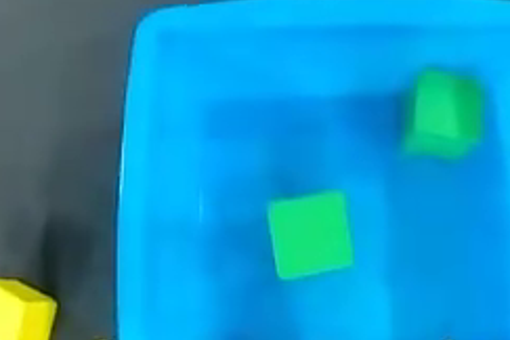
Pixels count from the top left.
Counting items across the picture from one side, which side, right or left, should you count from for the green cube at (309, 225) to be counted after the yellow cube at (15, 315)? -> left
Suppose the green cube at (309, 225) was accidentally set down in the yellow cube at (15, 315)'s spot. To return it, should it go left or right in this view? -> right
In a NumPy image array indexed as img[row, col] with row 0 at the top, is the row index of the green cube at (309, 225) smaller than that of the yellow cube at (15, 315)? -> yes
